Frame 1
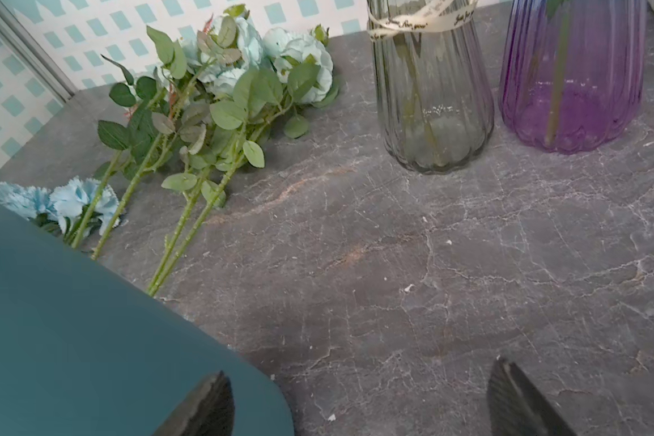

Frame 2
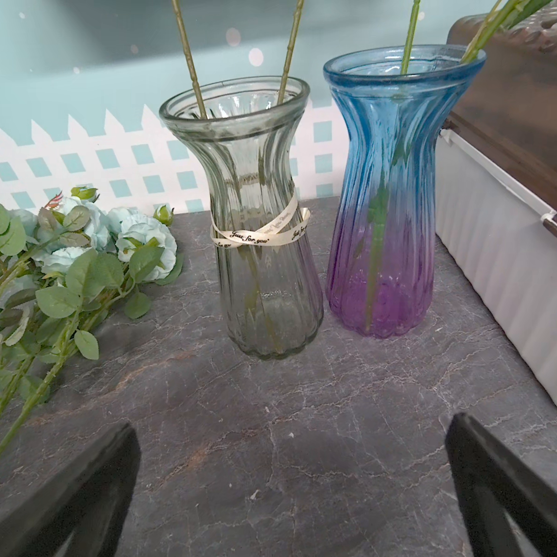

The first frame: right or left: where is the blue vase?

right

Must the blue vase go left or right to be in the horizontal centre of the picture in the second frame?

left

